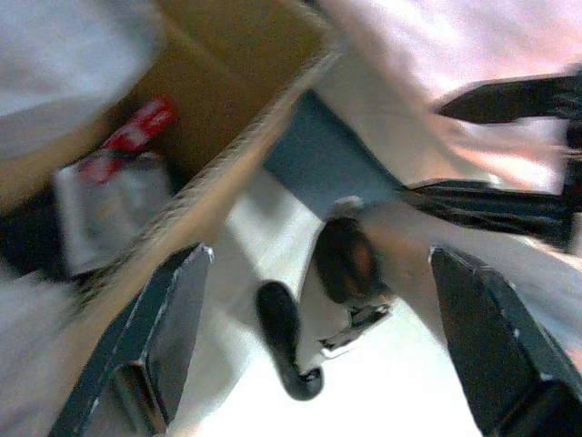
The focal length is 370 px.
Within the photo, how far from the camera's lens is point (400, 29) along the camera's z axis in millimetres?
275

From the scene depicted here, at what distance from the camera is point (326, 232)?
32.8cm

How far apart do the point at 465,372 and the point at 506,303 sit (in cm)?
2.3

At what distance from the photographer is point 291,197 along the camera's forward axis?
2.347 feet

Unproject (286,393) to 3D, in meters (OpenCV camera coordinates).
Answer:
(-0.012, 0.290, 0.610)

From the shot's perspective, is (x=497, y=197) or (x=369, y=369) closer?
(x=497, y=197)

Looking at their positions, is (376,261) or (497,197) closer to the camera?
(497,197)

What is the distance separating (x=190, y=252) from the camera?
94 mm

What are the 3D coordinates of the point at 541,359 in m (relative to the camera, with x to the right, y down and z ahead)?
(0.044, 0.025, 0.066)

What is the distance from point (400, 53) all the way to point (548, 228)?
0.593 feet

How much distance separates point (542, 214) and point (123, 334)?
17.0 centimetres

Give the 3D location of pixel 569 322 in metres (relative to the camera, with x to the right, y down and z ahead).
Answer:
(0.129, 0.049, 0.173)

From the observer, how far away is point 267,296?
0.61m

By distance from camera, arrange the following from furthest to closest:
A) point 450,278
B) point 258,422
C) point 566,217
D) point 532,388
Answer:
point 258,422 → point 566,217 → point 450,278 → point 532,388

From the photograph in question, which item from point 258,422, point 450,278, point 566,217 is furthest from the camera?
point 258,422

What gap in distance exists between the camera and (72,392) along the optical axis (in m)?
0.06

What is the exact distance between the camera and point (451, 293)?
0.325 ft

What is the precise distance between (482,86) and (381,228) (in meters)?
0.12

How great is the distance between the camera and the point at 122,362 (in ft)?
0.21

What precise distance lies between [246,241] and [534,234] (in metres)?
0.52

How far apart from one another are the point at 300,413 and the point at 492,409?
607 millimetres

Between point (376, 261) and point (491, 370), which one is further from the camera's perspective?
point (376, 261)

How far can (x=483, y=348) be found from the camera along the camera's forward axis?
3.16 inches
